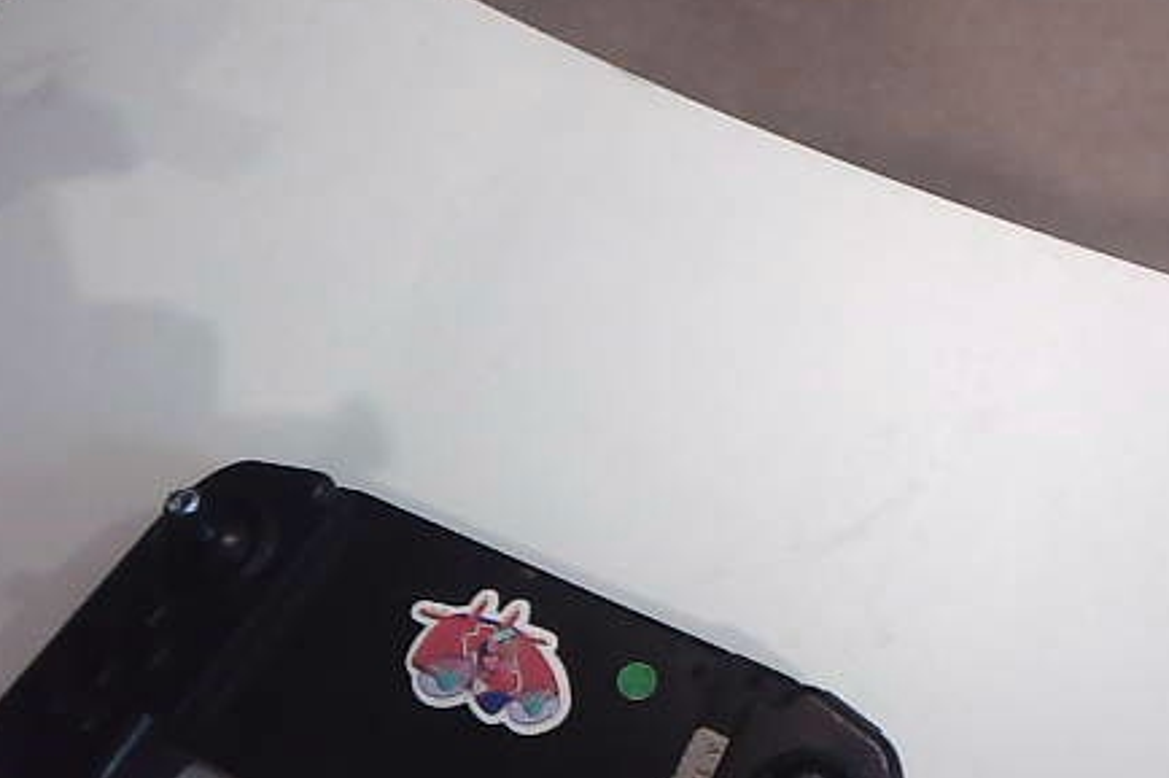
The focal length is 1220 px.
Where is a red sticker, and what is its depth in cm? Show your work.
Pixel: (491, 658)
Edges: (417, 633), (571, 683)
Apparent size = √((571 − 417)² + (683 − 633)²) = 162 px
Physical size ≈ 4.3 cm
Distance from the camera = focal length × physical size / apparent size = 1220 × 4.3 / 162 = 32.4 cm
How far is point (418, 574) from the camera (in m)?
0.327
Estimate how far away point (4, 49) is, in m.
0.497
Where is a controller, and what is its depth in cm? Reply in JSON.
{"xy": [432, 722], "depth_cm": 30.5}
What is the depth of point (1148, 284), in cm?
39.7
